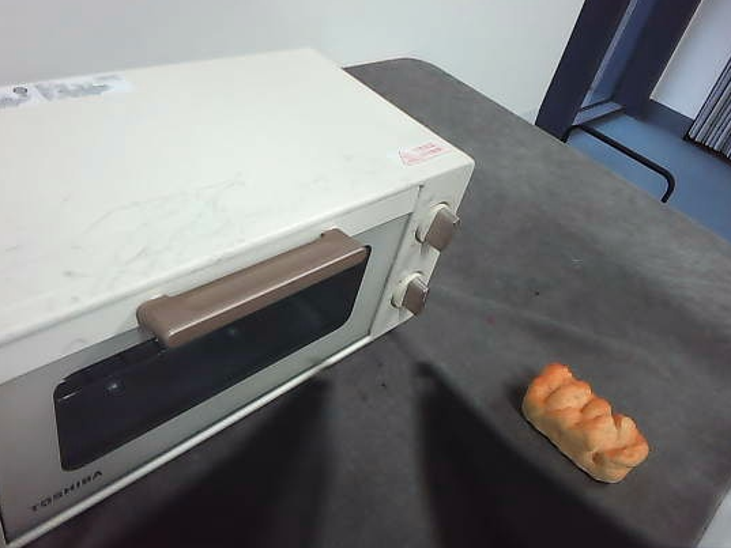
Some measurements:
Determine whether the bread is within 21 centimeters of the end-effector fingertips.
No.

